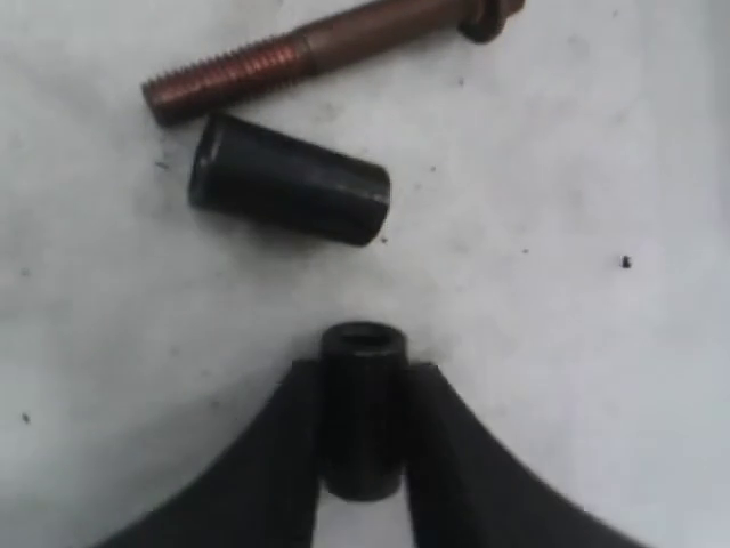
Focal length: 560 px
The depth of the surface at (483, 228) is 0.141 m.
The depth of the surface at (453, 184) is 0.135 m.
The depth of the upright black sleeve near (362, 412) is 0.107 m.
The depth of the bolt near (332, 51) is 0.109 m.
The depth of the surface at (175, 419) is 0.119 m.
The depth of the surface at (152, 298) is 0.112 m.
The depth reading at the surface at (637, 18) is 0.147 m.
